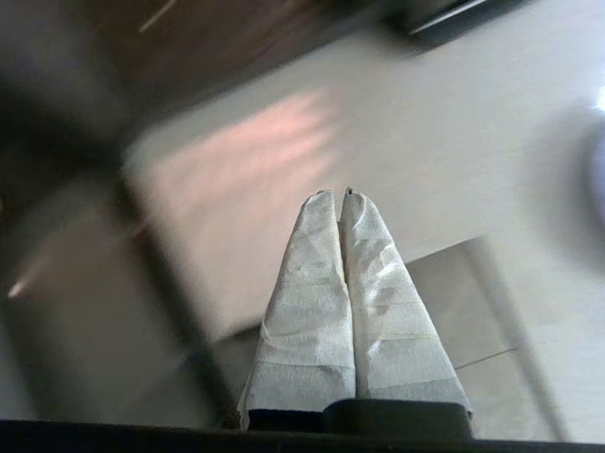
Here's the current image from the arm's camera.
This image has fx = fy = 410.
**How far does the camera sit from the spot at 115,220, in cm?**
48.0 cm

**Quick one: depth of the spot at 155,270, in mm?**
467 mm

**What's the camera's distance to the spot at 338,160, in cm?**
45.5 cm

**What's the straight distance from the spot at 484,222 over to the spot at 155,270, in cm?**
36.7 cm

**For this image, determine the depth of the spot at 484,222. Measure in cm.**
42.9 cm

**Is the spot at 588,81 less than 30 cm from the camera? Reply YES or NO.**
NO

